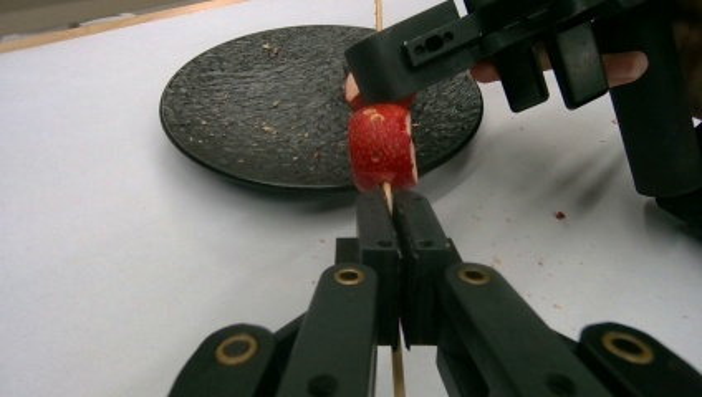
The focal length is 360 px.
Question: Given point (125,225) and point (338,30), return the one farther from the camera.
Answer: Point (338,30)

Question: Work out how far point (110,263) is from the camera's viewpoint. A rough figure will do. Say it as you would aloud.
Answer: Sixteen centimetres

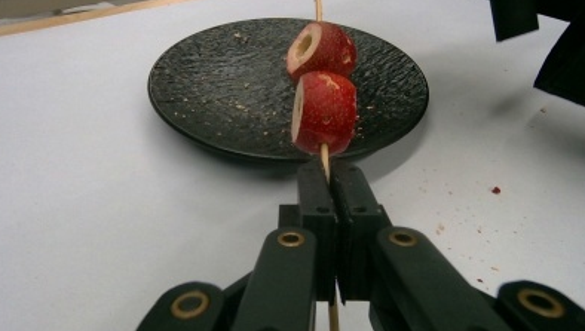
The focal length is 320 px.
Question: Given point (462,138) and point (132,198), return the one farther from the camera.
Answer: Point (462,138)

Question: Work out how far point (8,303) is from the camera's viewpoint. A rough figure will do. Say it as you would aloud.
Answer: Fourteen centimetres

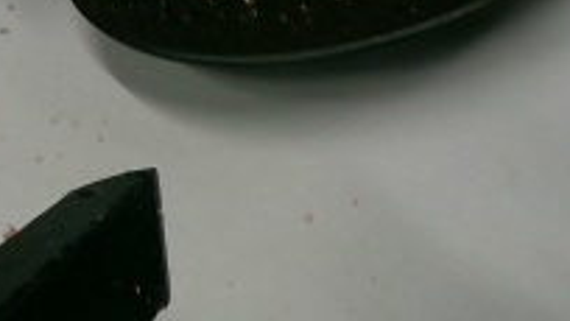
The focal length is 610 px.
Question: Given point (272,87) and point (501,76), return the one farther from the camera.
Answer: Point (272,87)

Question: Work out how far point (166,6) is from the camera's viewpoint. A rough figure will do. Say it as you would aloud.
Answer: Twenty centimetres

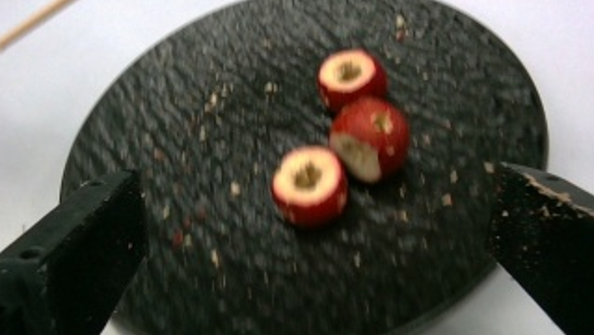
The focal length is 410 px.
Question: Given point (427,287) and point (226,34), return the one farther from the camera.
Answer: Point (226,34)

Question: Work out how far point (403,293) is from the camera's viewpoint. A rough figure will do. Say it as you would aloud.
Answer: Thirteen centimetres

